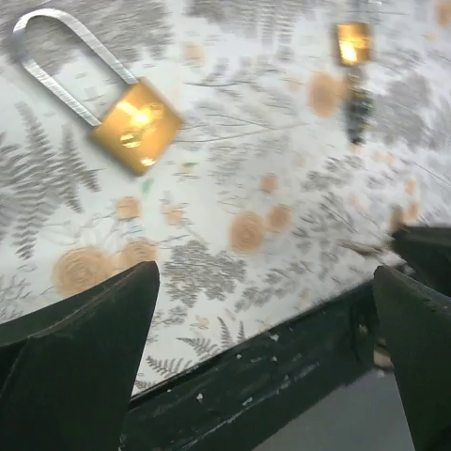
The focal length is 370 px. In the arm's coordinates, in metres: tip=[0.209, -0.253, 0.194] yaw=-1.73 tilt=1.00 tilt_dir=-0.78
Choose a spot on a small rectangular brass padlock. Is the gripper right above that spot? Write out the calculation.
Small rectangular brass padlock: at (353, 35)
Going straight down, the gripper lands at: (114, 231)
Error right in the picture: about 0.245 m
Error up in the picture: about 0.194 m
Picture right, in the arm's axes = (cos(yaw), sin(yaw)) = (cos(-1.73), sin(-1.73)) = (-0.159, -0.987)
Picture up, in the arm's axes = (-sin(yaw), cos(yaw)) = (0.987, -0.159)
Move = error right * picture right + error up * picture up = 0.245 * (-0.159, -0.987) + 0.194 * (0.987, -0.159) = (0.153, -0.273) m
New position = tip + move = (0.209, -0.253) + (0.153, -0.273) = (0.362, -0.526) m
Distance to move = sqrt(0.153^2 + (-0.273)^2) = 0.313 m
Lined up (within 0.02 m)? 0.313 >= 0.02, so no
